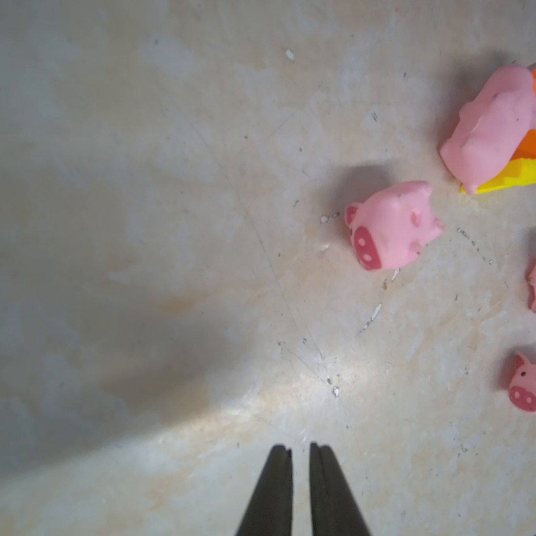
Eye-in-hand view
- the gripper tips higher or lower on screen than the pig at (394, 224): lower
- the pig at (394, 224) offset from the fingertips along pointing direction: 5.0 cm
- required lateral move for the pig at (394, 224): right
